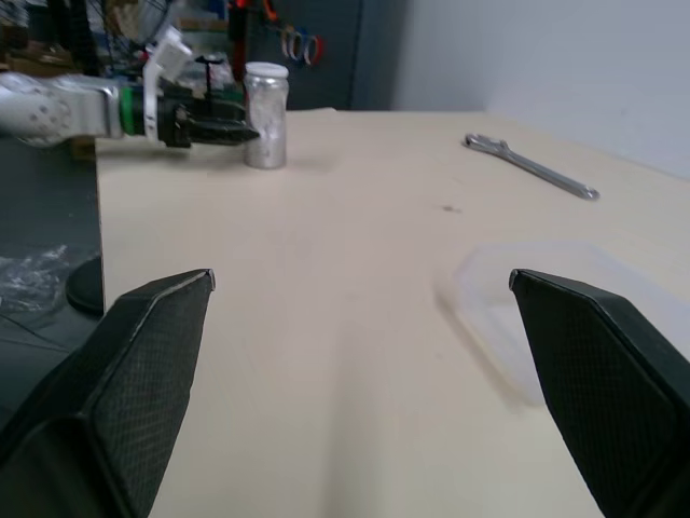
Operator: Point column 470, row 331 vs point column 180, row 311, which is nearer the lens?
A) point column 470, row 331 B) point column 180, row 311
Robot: B) point column 180, row 311
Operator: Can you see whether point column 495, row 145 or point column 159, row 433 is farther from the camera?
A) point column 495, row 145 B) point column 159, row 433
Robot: A) point column 495, row 145
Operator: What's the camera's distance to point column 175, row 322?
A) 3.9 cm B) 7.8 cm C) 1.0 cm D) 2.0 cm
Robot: B) 7.8 cm
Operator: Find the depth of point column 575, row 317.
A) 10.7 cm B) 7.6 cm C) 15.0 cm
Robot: B) 7.6 cm
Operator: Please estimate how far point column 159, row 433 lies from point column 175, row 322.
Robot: 1.9 cm
